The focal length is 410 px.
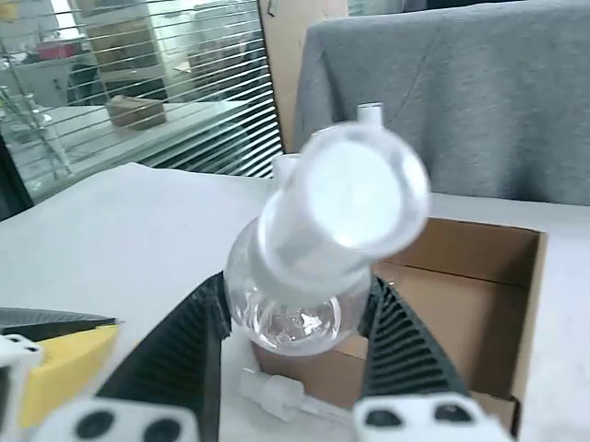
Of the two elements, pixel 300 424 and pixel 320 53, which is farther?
pixel 320 53

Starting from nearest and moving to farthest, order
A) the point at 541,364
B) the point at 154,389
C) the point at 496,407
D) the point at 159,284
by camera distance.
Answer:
1. the point at 154,389
2. the point at 496,407
3. the point at 541,364
4. the point at 159,284

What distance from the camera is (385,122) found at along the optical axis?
1.596 feet

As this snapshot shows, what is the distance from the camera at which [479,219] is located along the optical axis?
465mm

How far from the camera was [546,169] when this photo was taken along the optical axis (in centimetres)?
43.4

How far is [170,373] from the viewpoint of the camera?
0.086 m

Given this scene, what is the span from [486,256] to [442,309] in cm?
5.8

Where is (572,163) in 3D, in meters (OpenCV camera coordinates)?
(0.269, -0.058, 0.417)

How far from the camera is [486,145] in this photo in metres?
0.448

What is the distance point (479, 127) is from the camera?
0.437 meters

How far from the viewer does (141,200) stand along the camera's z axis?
0.581 metres

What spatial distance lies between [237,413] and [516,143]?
370mm

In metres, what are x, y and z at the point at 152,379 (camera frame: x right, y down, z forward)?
(-0.030, 0.032, 0.083)

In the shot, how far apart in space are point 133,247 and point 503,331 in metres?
0.379

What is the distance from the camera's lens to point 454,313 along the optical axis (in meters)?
0.340

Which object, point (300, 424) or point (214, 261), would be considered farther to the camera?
point (214, 261)

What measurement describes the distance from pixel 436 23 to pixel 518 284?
256 mm

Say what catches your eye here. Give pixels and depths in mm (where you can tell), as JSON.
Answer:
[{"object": "capped bottle", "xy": [303, 276]}, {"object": "grey cloth", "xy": [442, 91], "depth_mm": 431}]
